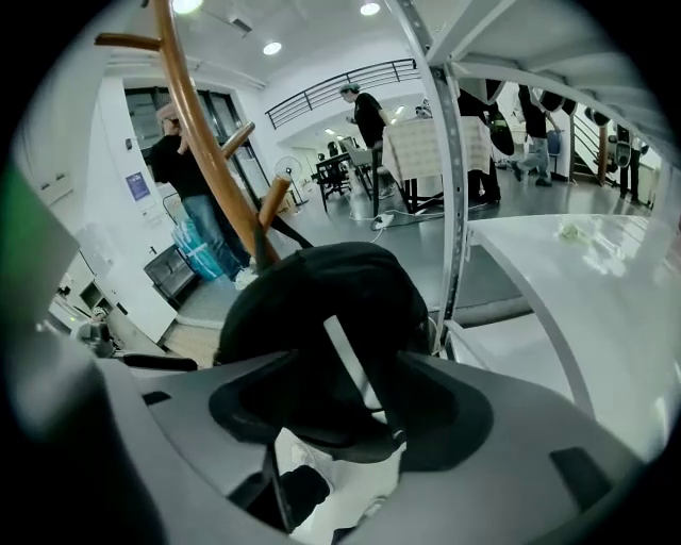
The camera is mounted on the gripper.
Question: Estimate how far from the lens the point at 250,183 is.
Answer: 3.78 m.

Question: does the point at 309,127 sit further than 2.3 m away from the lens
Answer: Yes.

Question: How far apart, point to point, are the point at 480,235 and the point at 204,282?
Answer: 3.06 m.

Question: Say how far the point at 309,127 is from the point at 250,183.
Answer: 2.74 m.

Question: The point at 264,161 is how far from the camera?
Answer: 4.08 m.

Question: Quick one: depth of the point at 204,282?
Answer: 2.08 m.

